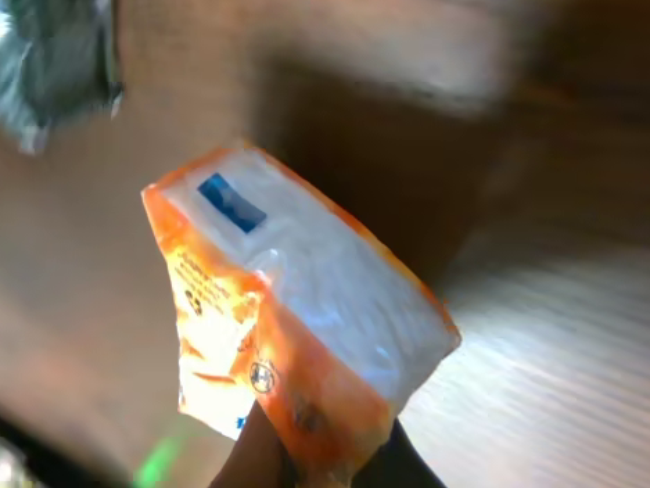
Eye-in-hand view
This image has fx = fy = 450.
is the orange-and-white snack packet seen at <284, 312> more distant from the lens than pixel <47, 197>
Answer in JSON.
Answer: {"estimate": false}
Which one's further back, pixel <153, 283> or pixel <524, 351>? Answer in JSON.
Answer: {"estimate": "pixel <153, 283>"}
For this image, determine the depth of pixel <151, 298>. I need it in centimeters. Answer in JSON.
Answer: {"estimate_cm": 16.0}
